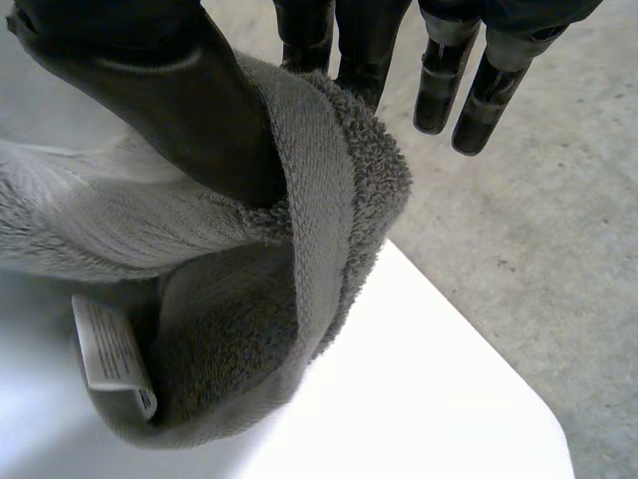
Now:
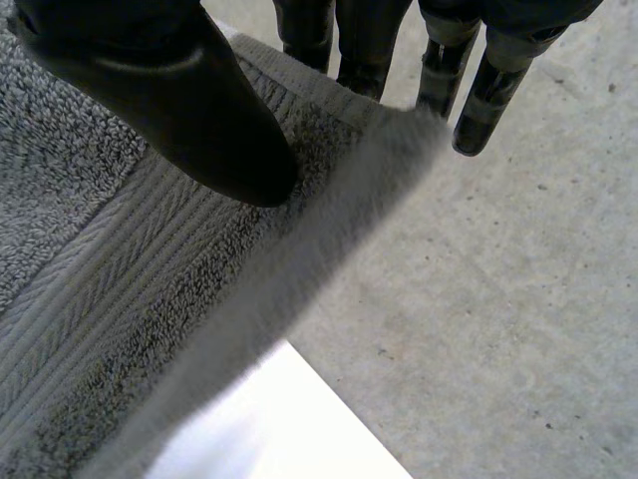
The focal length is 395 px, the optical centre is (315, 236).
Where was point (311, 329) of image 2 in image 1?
[427, 241]
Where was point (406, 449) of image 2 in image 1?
[523, 358]
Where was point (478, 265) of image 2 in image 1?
[623, 171]
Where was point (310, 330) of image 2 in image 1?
[426, 242]
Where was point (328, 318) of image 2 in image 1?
[446, 230]
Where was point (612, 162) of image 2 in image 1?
out of view
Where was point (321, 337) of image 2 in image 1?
[437, 249]
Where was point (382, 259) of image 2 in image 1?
[508, 168]
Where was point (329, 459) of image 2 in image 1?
[453, 358]
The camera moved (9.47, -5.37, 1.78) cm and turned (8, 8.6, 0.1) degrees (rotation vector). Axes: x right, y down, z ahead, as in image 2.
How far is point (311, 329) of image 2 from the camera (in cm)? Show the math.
In image 1: (427, 241)
Lens distortion: small
With the camera's turn undone = (427, 241) rotated by (-8, -8.6, -0.1) degrees = (366, 296)
Shift in x = 366 - 311 = 55 px
Pixels from centre = 366 - 315 = 51 px
Depth = (focal length * move right - pixels from centre * move ahead) / shift = (395 * 9.47 - 51 * 1.78) / 55 = (3740.65 - 90.78) / 55 = 3649.87 / 55 = 66.4 cm
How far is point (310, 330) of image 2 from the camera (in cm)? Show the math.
In image 1: (426, 242)
Lens distortion: small
With the camera's turn undone = (426, 242) rotated by (-8, -8.6, -0.1) degrees = (365, 297)
Shift in x = 365 - 310 = 55 px
Pixels from centre = 365 - 315 = 50 px
Depth = (focal length * move right - pixels from centre * move ahead) / shift = (395 * 9.47 - 50 * 1.78) / 55 = (3740.65 - 89) / 55 = 3651.65 / 55 = 66.4 cm
